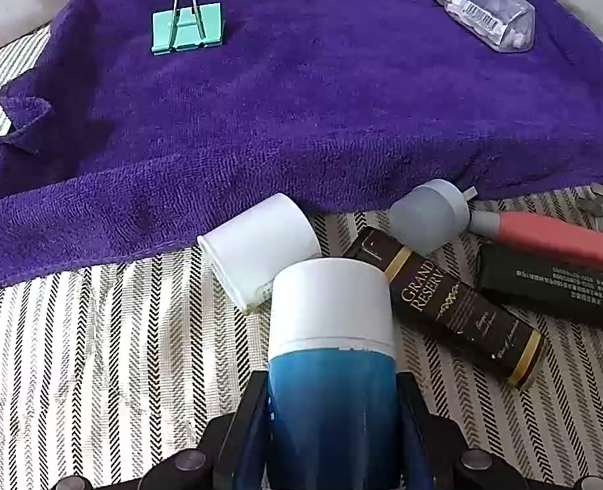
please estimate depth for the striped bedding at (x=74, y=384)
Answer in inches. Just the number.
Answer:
4.8
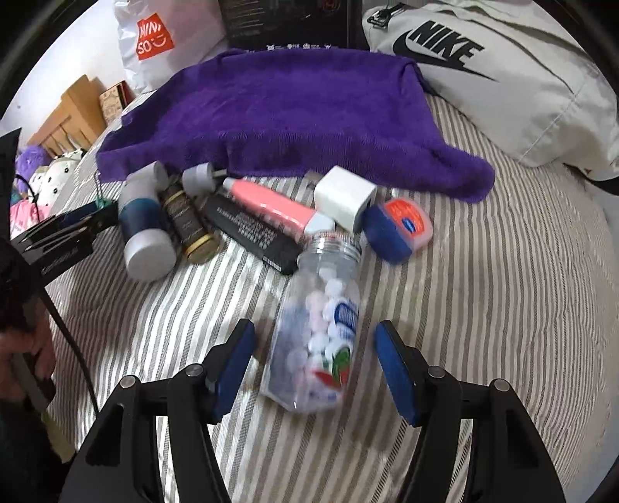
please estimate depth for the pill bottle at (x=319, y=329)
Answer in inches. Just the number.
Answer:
3.6
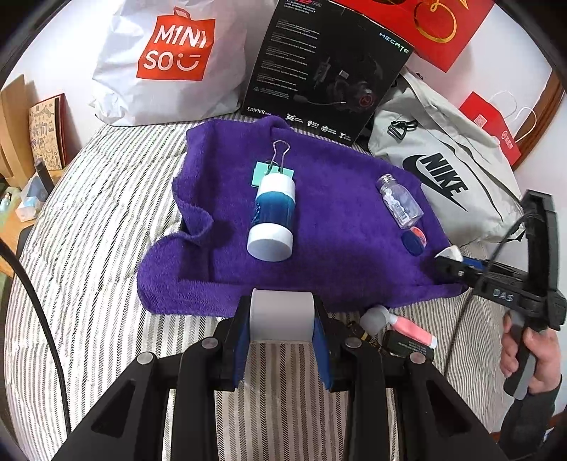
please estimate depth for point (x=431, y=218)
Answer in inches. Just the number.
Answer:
10.5
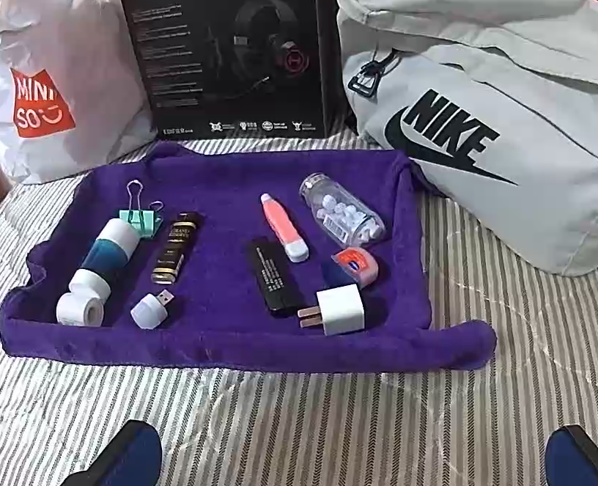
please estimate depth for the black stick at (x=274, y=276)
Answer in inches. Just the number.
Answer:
13.3
